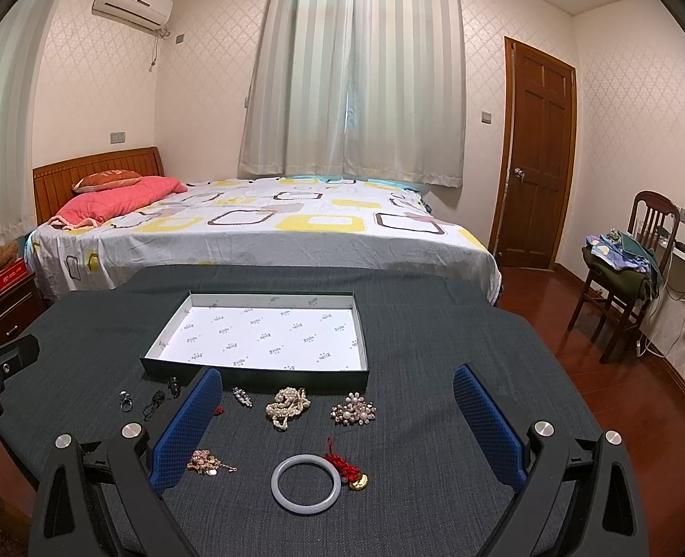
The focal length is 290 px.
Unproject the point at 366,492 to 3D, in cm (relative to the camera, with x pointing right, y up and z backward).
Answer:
(2.5, -21.1, -22.7)

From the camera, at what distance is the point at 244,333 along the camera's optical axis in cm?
46.1

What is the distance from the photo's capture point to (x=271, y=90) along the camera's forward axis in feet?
5.734

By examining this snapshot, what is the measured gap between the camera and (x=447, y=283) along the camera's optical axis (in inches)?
28.03

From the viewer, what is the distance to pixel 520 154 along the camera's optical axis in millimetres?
1861

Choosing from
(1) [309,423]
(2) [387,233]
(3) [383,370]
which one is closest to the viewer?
(1) [309,423]

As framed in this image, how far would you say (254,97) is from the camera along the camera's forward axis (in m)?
1.767

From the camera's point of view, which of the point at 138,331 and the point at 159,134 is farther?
the point at 159,134

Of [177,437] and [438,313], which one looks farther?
[438,313]

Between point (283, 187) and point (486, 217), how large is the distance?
163.1cm

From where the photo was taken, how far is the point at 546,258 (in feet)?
7.387

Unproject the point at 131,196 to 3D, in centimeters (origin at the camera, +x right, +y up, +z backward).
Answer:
(-116.3, 46.9, -122.8)

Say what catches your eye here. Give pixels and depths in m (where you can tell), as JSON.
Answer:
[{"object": "red-and-gold charm", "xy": [350, 472], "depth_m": 0.240}, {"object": "pearl brooch", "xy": [352, 412], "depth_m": 0.314}, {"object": "pearl strand", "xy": [287, 406]}, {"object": "wooden door", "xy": [537, 162], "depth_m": 1.870}, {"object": "chair", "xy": [633, 275]}, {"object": "empty shallow box", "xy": [184, 369], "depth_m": 0.337}]

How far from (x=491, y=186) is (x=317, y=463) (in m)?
2.367

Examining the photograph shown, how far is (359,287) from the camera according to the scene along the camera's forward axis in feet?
2.174

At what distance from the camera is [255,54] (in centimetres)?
167.7

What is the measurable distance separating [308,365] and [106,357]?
0.360 metres

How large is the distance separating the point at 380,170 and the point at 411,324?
1687 mm
